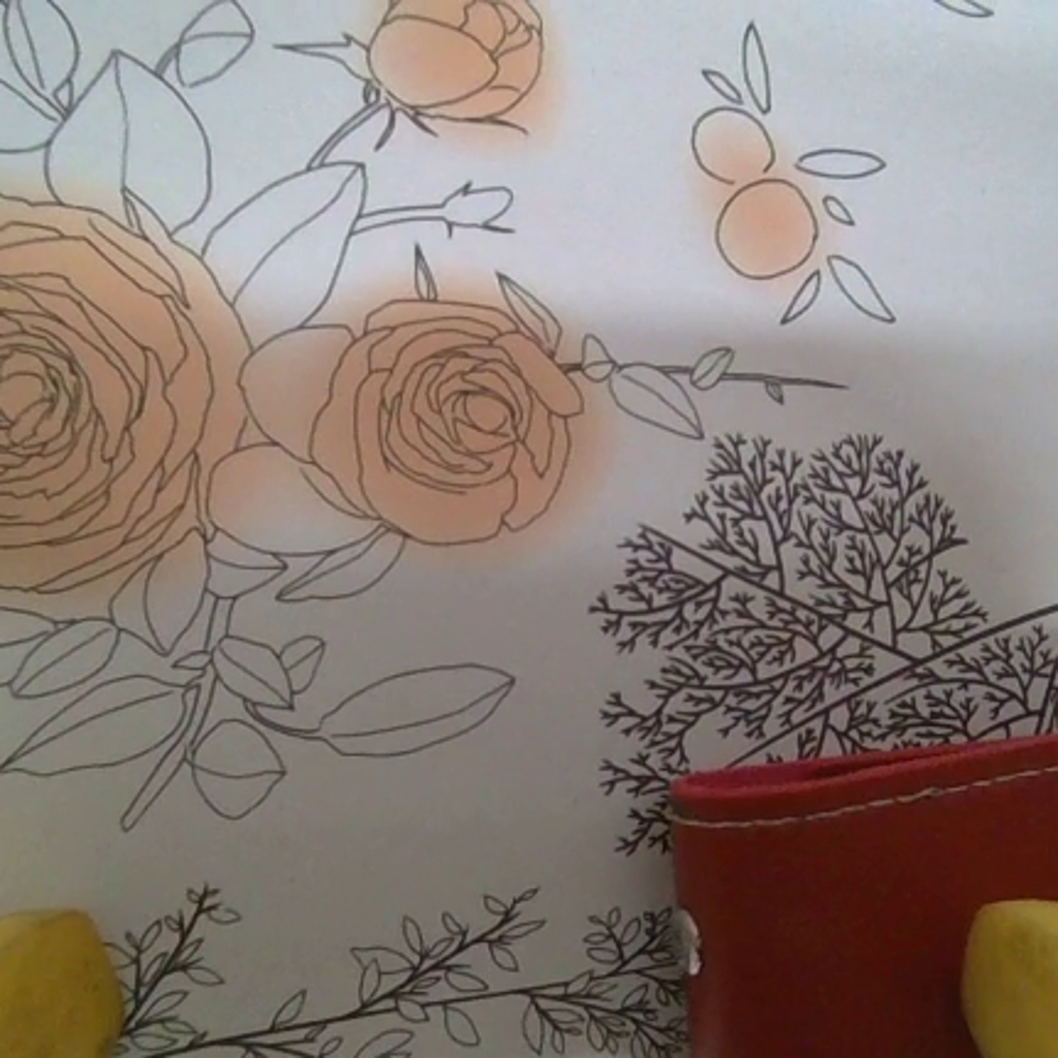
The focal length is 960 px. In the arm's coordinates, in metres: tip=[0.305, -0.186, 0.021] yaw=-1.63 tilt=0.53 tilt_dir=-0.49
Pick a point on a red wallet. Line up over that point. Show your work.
Red wallet: at (835, 877)
Where the gripper would land: (541, 911)
Error right in the image ≈ 0.026 m
Error up in the image ≈ 0.007 m
Image right, in the arm's axes = (cos(yaw), sin(yaw)) = (cos(-1.63), sin(-1.63)) = (-0.059, -0.998)
Image up, in the arm's axes = (-sin(yaw), cos(yaw)) = (0.998, -0.059)
Move = error right × image right + error up × image up = 0.026 × (-0.059, -0.998) + 0.007 × (0.998, -0.059) = (0.005, -0.026) m
New position = tip + move = (0.305, -0.186) + (0.005, -0.026) = (0.310, -0.212) m
Length of the move = √(0.005² + (-0.026)²) = 0.026 m
Lined up before the move (within 0.02 m)? 0.026 ≥ 0.02, so no
